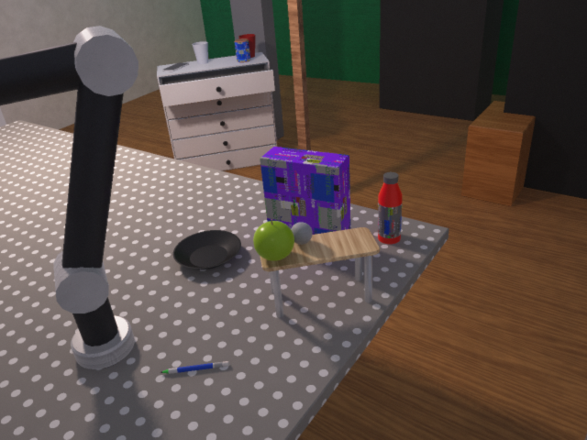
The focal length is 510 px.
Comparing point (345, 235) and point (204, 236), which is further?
point (204, 236)

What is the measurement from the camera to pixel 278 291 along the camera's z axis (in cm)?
89.1

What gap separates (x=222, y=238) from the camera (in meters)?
1.139

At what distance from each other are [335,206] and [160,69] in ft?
6.759

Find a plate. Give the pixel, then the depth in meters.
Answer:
(206,249), 1.123 meters

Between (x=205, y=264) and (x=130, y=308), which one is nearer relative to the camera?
(x=130, y=308)

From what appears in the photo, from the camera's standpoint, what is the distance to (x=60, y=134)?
1.867 meters

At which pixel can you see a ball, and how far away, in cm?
[302,233], 89.0 cm

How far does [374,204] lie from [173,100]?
1.120m

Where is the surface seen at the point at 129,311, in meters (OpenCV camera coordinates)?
(-0.312, 0.174, 0.967)

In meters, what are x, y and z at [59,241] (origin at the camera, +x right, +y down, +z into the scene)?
(-0.559, 0.051, 1.208)

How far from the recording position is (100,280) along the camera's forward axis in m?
0.776

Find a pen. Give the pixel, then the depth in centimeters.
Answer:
(196, 368), 82.2 centimeters

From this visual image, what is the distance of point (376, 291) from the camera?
37.93 inches

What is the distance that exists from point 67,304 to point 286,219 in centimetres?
47.0

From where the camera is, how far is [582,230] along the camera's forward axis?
7.104 feet

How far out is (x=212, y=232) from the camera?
115.0 cm

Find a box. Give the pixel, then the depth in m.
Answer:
(307, 188), 1.015 m

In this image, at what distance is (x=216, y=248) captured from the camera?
112.3 centimetres

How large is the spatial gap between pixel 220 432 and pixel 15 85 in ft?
1.802
